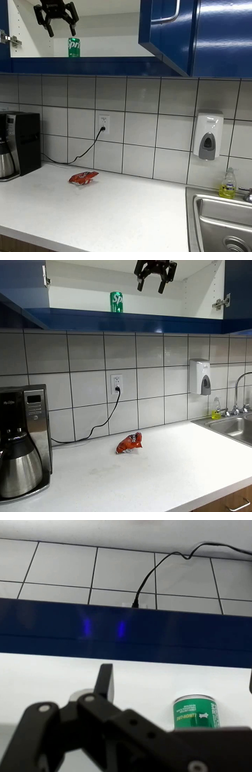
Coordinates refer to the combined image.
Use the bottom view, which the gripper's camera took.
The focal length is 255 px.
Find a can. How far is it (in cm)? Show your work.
Location: (195, 712)
Opposite edges: (173, 712), (217, 710)
Span in the image = √((217 - 173)² + (712 - 710)²) = 44 px
Actual span ≈ 5.8 cm
Depth = focal length · actual span / span in the image = 255 · 5.8 / 44 = 33.6 cm
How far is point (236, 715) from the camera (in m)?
0.379
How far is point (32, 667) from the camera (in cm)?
27.9
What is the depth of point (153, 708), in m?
0.365
